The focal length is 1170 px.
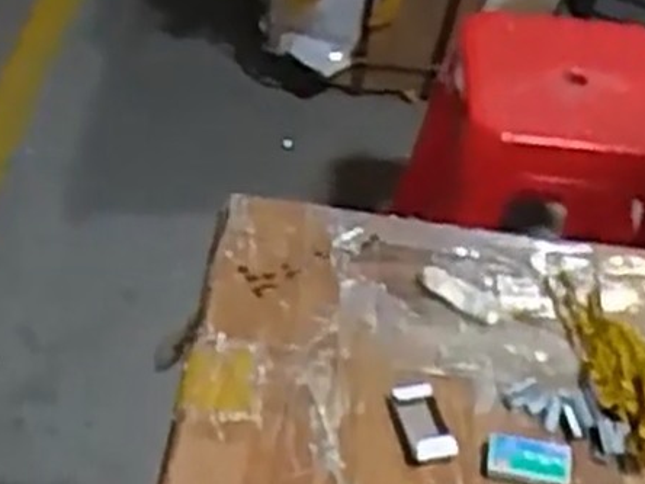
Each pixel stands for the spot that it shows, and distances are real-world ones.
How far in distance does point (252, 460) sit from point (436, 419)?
129mm

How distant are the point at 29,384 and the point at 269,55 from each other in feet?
2.822

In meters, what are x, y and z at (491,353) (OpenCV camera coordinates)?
(0.122, 0.080, 0.855)

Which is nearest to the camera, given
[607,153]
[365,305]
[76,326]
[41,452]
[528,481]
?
[528,481]

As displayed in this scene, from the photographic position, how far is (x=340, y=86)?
2.306 m

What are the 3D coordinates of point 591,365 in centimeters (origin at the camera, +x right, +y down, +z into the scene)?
(18.9, 8.6, 83.7)

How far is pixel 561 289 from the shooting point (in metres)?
0.907

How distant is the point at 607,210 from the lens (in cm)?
163.4

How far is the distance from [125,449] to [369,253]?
84.3 cm

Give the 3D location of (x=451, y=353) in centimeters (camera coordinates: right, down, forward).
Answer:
(9.3, 8.1, 85.4)

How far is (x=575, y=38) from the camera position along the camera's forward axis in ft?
5.147

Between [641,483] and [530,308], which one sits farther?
[530,308]

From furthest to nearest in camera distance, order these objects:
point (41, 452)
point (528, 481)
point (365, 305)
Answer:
point (41, 452) > point (365, 305) > point (528, 481)

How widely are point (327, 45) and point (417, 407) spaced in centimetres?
149.6

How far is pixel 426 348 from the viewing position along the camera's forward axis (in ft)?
2.815

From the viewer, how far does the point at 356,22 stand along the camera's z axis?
7.153 feet

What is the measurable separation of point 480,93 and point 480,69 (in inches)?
1.39

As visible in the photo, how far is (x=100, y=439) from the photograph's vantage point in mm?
1669

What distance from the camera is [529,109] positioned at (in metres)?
1.513

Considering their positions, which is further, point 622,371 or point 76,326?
point 76,326

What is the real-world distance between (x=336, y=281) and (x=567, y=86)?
2.474ft

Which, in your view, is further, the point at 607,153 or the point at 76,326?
the point at 76,326

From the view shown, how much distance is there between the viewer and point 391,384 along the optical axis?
819 mm
